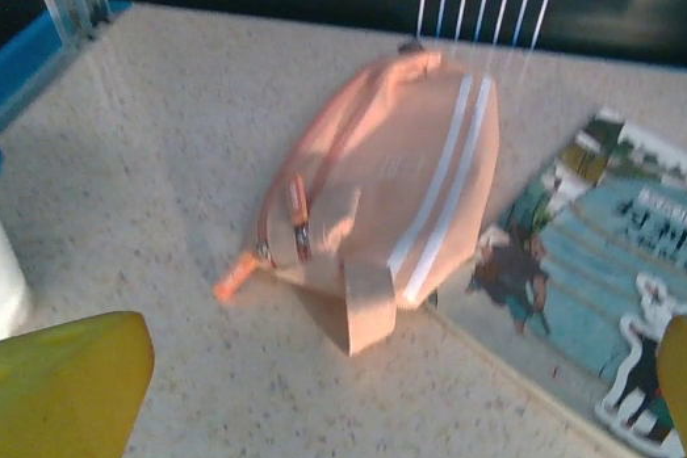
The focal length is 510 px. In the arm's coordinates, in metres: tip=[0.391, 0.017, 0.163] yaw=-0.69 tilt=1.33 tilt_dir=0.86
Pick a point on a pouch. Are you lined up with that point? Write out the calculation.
Pouch: at (384, 190)
Going straight down, the gripper lands: below the image
Gap right in the image ≈ 0.001 m
Gap up in the image ≈ 0.162 m
Image right, in the arm's axes = (cos(yaw), sin(yaw)) = (cos(-0.69), sin(-0.69)) = (0.771, -0.637)
Image up, in the arm's axes = (-sin(yaw), cos(yaw)) = (0.637, 0.771)
Move = gap right × image right + gap up × image up = 0.001 × (0.771, -0.637) + 0.162 × (0.637, 0.771) = (0.104, 0.124) m
Goal = tip + move = (0.391, 0.017) + (0.104, 0.124) = (0.495, 0.141) m
Length of the move = √(0.104² + 0.124²) = 0.162 m
Lined up (within 0.02 m)? 0.162 ≥ 0.02, so no
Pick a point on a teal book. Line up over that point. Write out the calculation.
Teal book: at (633, 263)
Going straight down, the gripper lands: below the image
Gap right in the image ≈ 0.147 m
Gap up in the image ≈ 0.134 m
Image right, in the arm's axes = (cos(yaw), sin(yaw)) = (cos(-0.69), sin(-0.69)) = (0.771, -0.637)
Image up, in the arm's axes = (-sin(yaw), cos(yaw)) = (0.637, 0.771)
Move = gap right × image right + gap up × image up = 0.147 × (0.771, -0.637) + 0.134 × (0.637, 0.771) = (0.199, 0.010) m
Goal = tip + move = (0.391, 0.017) + (0.199, 0.010) = (0.590, 0.027) m
Length of the move = √(0.199² + 0.010²) = 0.199 m
Lined up before the move (within 0.02 m)? 0.199 ≥ 0.02, so no
